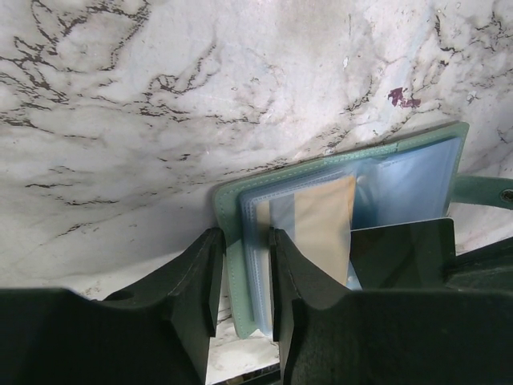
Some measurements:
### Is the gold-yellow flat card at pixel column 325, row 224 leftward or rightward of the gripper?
right

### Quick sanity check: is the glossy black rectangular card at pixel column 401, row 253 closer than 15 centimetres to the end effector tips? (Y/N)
Y

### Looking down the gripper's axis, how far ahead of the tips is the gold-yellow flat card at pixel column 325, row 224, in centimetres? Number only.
1.2

